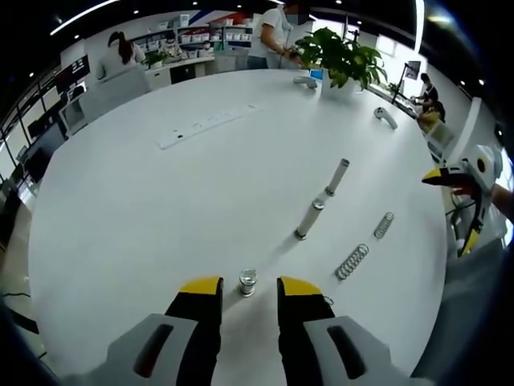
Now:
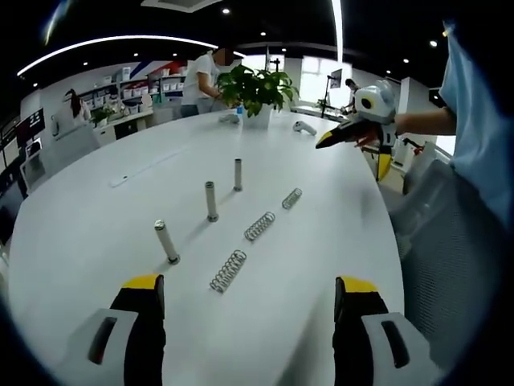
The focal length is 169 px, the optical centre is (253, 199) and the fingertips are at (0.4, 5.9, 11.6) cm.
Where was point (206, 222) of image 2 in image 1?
[292, 237]
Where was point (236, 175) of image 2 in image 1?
[335, 177]
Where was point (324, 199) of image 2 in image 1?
[411, 228]
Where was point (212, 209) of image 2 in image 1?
[305, 226]
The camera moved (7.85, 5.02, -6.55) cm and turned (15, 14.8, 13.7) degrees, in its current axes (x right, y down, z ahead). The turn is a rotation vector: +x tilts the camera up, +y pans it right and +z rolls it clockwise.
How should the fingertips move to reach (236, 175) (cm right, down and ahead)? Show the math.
Match in image 1: (335, 177)
Lens distortion: too large to triangulate
Depth by eye ~ 29.0 cm
Right of the camera = (x - centre x) * depth / focal length = (236 - 253) * 29.0 / 169 = -2.9 cm
Down from the camera = (y - centre y) * depth / focal length = (175 - 199) * 29.0 / 169 = -4.1 cm
Offset = (right, down, depth) - fingertips = (-2.9, -4.1, 29.0) - (0.4, 5.9, 11.6) = (-3.3, -10.0, 17.4) cm
Would the fingertips close on that exact spot? no
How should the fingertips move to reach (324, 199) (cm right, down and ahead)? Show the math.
Match in image 1: (411, 228)
Lens distortion: large, but it has little effect on this depth
Corrected for the turn = (411, 228) rotated by (-15, -14.8, -13.7) degrees = (356, 237)
Disparity in y = 237 - 199 = 38 px
Pixels from centre = 237 - 199 = 38 px
Depth = (focal length * move down - pixels from centre * move ahead) / disparity = (169 * 5.02 - 38 * (-6.55)) / 38 = (848.38 - (-248.9)) / 38 = 1097.28 / 38 = 28.9 cm
Right of the camera ~ 13.1 cm
Down from the camera ~ -0.1 cm
Offset = (right, down, depth) - fingertips = (13.1, -0.1, 28.9) - (0.4, 5.9, 11.6) = (12.7, -6.0, 17.3) cm
Would the fingertips close on that exact spot? no
